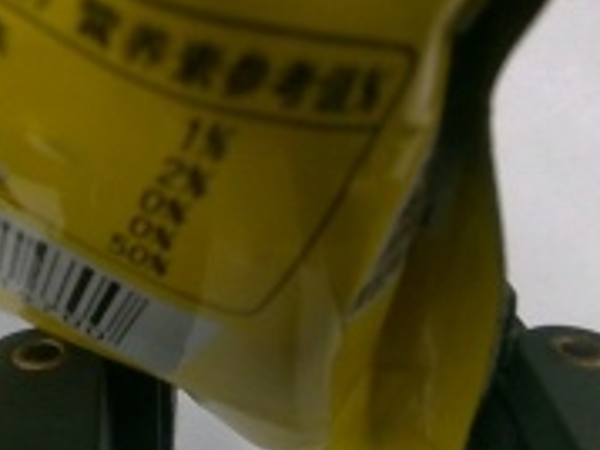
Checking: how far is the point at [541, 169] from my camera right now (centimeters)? 17.7 cm
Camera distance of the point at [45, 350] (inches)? 2.8 in
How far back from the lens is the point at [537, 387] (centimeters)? 7.1 cm
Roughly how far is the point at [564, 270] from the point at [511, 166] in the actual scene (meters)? 0.030 m
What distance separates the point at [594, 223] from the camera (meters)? 0.167 m
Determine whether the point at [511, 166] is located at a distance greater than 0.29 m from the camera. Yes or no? No
